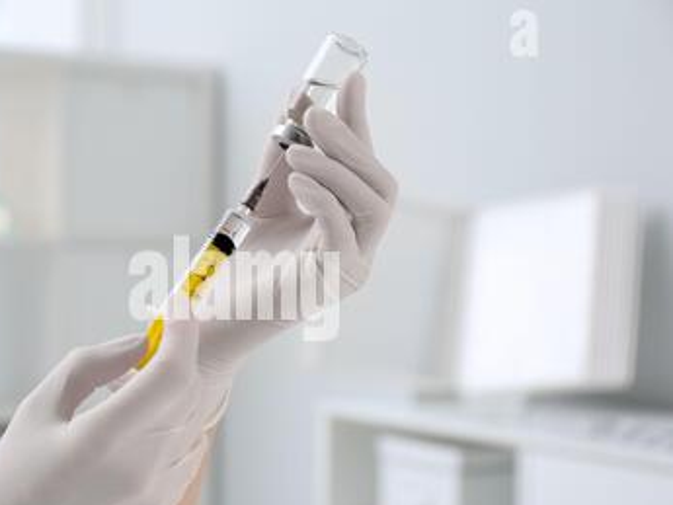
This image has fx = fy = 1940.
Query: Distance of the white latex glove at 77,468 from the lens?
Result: Close to 78.9cm.
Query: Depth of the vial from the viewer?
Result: I'd estimate 83.5cm.
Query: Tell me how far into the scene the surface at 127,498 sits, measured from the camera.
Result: About 79.4cm from the camera.
